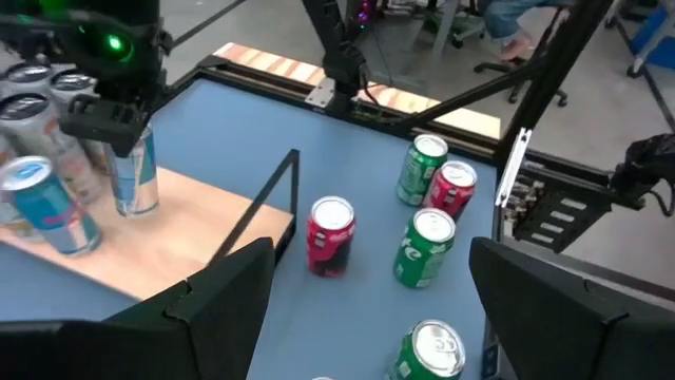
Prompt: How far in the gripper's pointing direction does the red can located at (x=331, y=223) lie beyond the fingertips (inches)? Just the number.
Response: 11.7

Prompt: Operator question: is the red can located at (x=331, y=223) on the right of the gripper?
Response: No.

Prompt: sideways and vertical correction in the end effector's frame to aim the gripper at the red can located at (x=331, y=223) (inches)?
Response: 0.9 to the left / 5.0 down

